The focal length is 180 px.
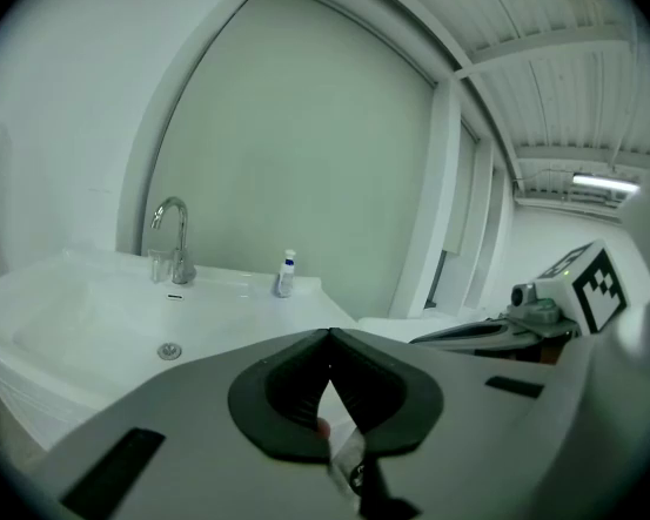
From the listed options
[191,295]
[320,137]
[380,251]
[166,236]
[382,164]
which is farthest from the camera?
[380,251]

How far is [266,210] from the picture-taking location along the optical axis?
0.71 m

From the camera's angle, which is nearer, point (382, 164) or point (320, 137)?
point (320, 137)

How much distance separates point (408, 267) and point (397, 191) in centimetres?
53.0

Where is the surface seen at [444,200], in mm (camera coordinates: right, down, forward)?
(832, -406, 1041)

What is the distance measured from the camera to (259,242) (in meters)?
0.73

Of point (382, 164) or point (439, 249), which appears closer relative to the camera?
point (382, 164)

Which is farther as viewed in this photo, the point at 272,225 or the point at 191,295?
the point at 272,225

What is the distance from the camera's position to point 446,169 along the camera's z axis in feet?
3.23

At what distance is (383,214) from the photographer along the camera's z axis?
100.9cm

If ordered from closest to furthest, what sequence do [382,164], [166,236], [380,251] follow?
[166,236], [382,164], [380,251]

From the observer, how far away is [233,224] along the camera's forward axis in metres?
0.66

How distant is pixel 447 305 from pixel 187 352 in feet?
7.27

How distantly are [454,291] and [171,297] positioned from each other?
2.25 meters

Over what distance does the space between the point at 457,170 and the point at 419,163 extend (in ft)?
2.24

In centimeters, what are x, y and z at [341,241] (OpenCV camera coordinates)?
(8.6, -9.9, 92.0)

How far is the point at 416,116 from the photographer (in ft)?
3.11

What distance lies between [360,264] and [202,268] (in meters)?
0.79

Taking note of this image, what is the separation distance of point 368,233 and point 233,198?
0.72m

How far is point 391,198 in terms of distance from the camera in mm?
1011

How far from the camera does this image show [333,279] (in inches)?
37.87

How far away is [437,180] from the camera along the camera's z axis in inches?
40.34

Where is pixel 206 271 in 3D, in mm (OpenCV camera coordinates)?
(-398, 44, 531)
